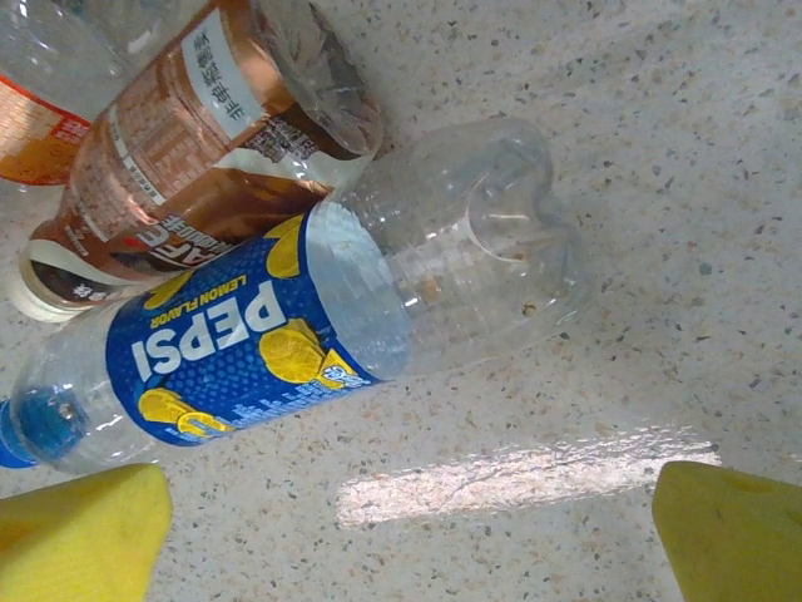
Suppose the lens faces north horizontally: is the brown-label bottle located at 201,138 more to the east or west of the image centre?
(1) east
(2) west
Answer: 2
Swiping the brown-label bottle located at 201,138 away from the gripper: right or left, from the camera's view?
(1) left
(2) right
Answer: 1
